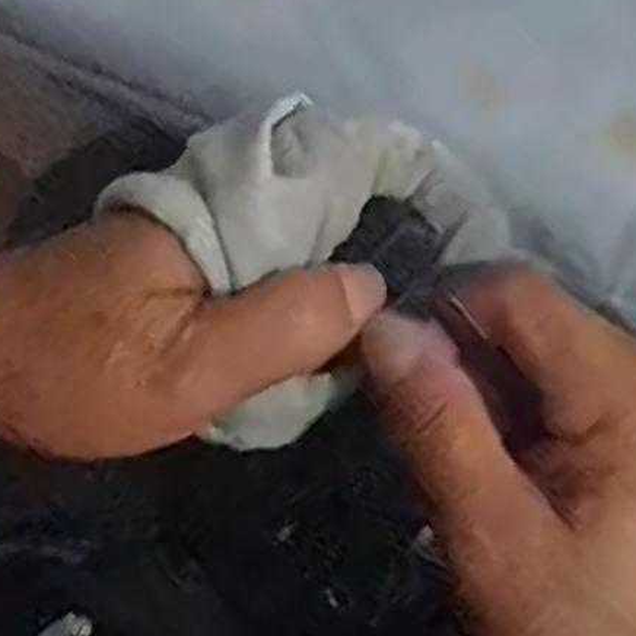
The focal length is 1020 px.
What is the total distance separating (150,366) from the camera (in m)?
0.220

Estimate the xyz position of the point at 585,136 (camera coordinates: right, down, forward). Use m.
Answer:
(0.084, -0.057, 0.315)

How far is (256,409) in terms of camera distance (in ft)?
0.825

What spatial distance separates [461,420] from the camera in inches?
8.96

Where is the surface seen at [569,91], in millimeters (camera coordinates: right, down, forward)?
(80, -72, 319)

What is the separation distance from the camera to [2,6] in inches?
13.12

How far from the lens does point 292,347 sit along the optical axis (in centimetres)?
22.7

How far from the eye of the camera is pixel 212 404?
9.01 inches

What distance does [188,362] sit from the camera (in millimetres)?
220

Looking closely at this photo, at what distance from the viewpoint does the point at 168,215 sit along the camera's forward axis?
0.728 ft

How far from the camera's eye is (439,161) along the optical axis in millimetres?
248

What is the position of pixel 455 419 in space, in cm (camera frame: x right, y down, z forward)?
(3.1, 2.3, 22.8)
